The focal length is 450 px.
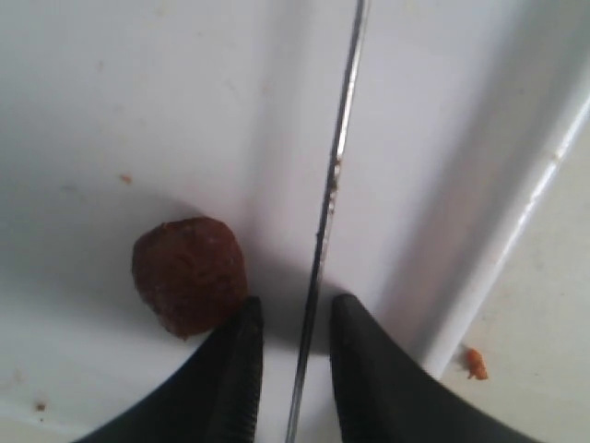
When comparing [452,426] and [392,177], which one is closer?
[452,426]

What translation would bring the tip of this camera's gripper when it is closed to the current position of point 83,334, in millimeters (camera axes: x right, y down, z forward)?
(-59, 2, 5)

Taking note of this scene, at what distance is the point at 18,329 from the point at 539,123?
0.460 ft

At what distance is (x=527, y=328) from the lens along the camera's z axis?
12.0 centimetres

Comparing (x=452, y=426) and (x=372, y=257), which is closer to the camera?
(x=452, y=426)

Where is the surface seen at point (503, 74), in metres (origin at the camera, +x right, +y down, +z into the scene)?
(0.045, -0.028, 0.098)

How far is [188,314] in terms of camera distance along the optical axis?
0.323 ft

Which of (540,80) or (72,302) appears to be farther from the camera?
(72,302)

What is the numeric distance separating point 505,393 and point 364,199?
0.070 metres

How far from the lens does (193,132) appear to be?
0.347 feet

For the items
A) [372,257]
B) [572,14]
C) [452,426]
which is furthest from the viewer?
[372,257]

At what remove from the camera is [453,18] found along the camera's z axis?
0.096 metres

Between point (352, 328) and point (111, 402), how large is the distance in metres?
0.081

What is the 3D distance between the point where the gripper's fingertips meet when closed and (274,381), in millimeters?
20

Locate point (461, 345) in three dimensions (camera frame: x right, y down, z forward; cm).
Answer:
(4.5, 3.8, 12.3)

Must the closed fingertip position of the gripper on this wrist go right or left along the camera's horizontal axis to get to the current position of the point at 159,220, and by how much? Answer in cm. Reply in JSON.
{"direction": "left", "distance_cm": 3.5}

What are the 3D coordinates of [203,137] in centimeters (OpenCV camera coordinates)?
(-2.1, -1.6, 10.6)

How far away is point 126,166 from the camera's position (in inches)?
4.29

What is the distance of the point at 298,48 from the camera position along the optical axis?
9.9cm

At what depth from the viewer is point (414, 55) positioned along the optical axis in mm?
99

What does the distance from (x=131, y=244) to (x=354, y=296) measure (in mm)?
58

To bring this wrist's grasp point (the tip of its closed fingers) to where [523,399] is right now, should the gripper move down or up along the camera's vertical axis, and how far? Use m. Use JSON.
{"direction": "down", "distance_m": 0.021}

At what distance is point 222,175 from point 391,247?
0.149 ft

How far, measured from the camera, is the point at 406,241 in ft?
0.370

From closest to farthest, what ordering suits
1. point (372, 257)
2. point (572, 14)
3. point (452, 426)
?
point (452, 426)
point (572, 14)
point (372, 257)

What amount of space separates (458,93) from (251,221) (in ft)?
0.184

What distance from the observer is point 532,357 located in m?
0.123
